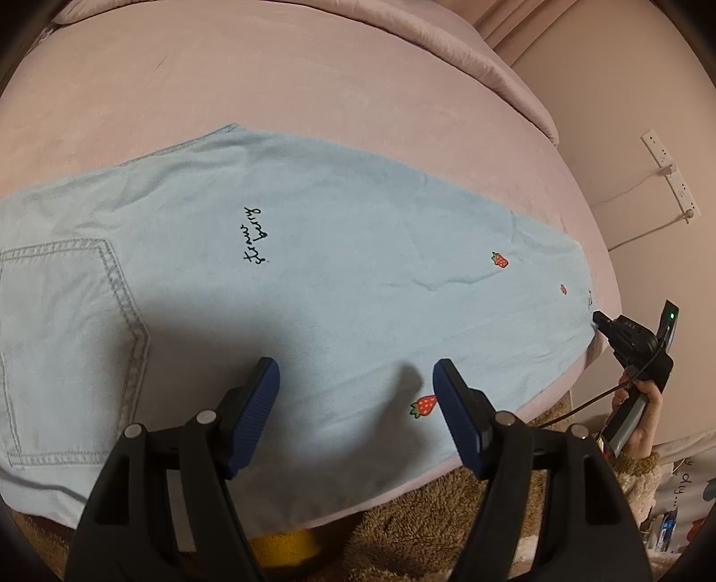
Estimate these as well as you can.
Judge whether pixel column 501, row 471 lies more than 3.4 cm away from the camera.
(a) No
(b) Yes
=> (b)
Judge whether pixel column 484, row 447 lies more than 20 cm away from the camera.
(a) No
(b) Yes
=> (a)
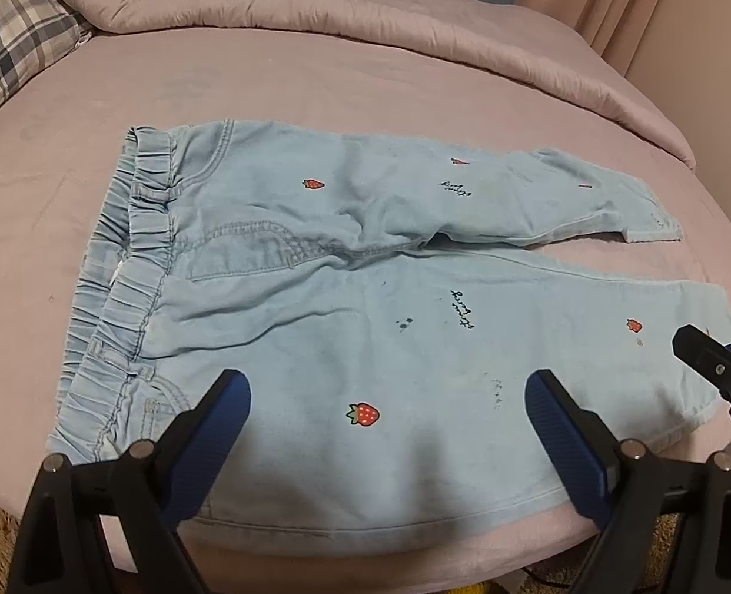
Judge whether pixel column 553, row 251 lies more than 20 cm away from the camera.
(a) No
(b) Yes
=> (b)
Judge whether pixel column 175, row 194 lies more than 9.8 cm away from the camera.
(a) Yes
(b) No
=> (a)
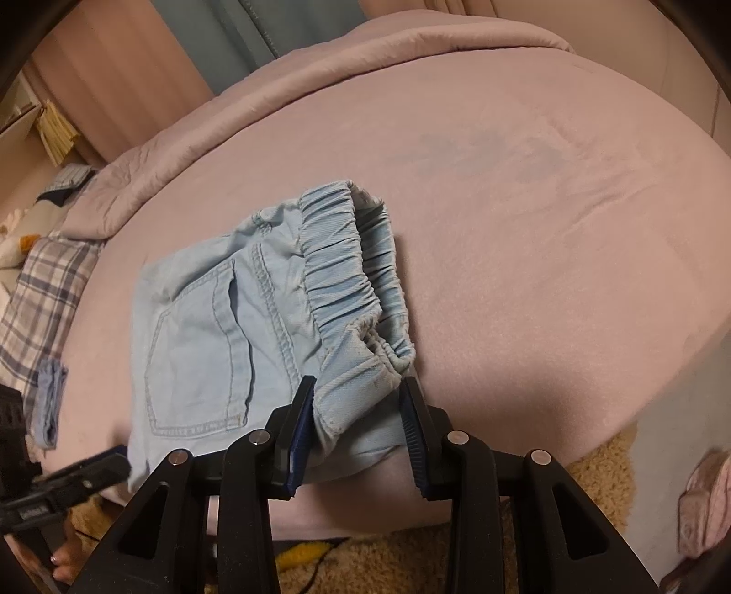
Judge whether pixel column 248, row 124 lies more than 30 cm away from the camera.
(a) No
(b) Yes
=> (b)
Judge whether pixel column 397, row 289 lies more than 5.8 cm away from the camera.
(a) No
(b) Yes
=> (b)
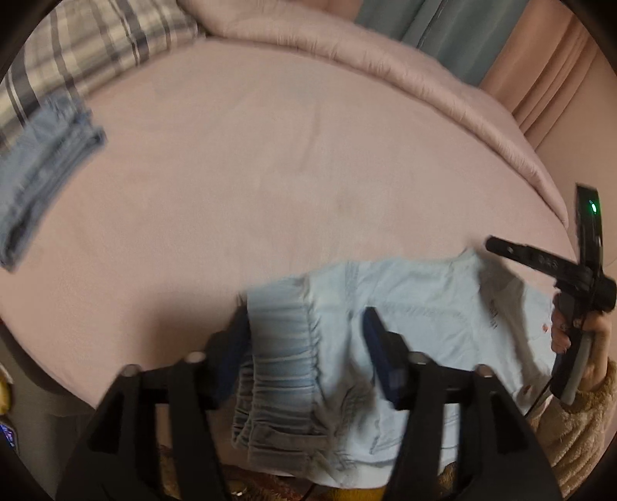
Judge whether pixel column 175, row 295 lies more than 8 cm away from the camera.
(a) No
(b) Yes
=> (b)
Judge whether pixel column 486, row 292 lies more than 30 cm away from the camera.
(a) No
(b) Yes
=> (a)
